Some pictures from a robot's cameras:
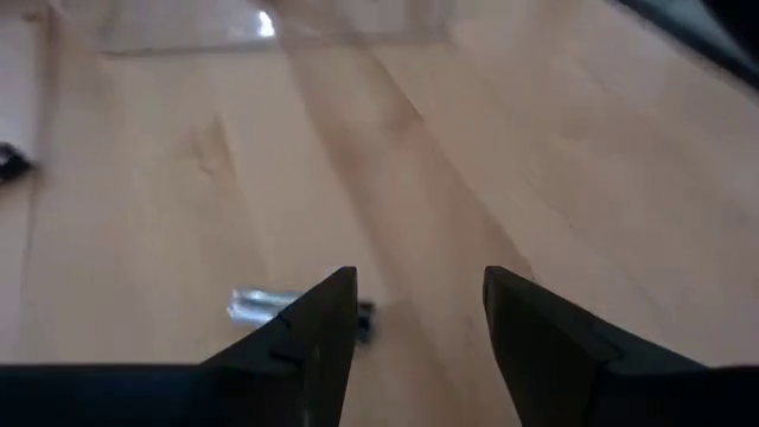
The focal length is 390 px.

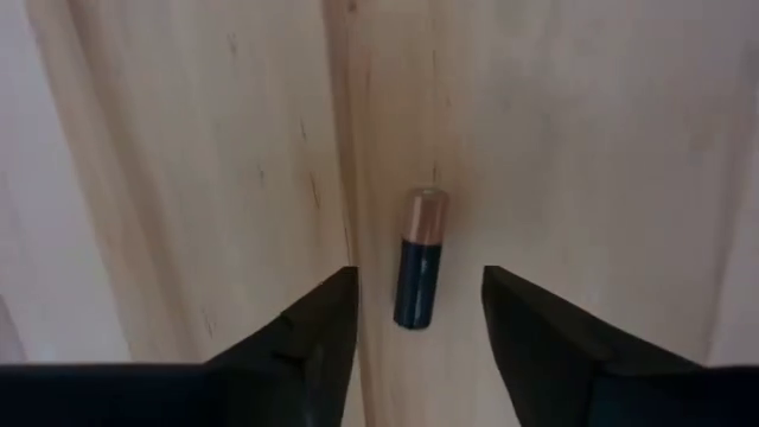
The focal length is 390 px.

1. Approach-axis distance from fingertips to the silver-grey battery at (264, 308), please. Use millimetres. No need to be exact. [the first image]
Approximately 19 mm
